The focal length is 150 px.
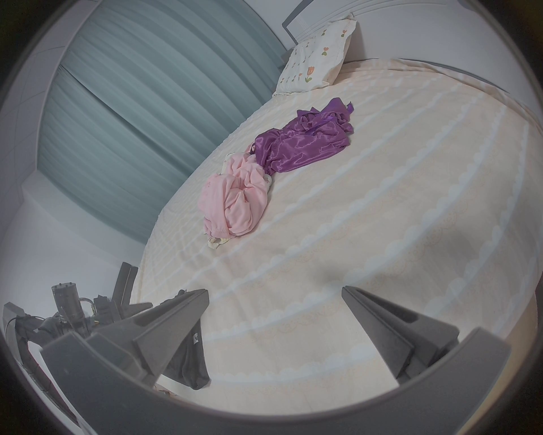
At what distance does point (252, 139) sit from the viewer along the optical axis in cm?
60.4

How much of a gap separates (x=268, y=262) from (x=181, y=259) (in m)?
0.375

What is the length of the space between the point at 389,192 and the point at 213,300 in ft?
1.176

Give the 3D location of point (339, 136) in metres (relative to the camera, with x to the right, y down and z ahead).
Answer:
(0.134, -0.159, 0.249)

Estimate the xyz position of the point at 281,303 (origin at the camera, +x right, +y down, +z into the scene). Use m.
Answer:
(0.015, 0.117, 0.183)

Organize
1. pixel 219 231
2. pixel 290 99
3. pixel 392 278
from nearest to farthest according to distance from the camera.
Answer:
pixel 392 278, pixel 219 231, pixel 290 99

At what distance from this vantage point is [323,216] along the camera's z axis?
214 mm

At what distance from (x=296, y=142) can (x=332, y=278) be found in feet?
0.889

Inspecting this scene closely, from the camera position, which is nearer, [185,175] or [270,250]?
[270,250]

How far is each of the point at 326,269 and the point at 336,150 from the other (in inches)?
8.88

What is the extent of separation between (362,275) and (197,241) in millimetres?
441

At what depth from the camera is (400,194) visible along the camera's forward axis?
15.4cm

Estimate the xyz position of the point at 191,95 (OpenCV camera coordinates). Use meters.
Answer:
(-0.724, -1.120, 0.990)

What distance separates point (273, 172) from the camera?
0.352 m

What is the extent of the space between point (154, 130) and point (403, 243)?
1.875m

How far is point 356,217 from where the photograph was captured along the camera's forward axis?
181 mm

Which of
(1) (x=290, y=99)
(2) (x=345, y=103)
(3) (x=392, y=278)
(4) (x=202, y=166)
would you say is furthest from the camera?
(4) (x=202, y=166)

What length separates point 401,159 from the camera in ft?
0.560

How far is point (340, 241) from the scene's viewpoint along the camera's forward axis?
179mm

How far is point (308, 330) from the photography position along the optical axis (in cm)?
14.4

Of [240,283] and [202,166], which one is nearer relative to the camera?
[240,283]

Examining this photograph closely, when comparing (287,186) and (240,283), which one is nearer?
(240,283)

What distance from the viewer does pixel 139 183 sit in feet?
4.630
